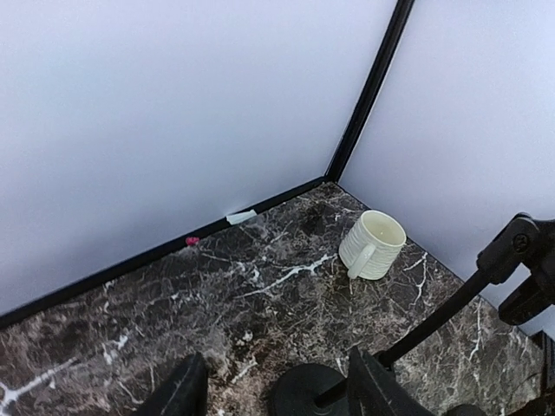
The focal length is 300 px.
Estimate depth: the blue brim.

Not in frame.

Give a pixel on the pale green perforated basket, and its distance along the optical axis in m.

Not in view.

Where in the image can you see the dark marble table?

[130, 338]

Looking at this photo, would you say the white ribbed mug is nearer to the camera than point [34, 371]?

No.

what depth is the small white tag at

0.556 m.

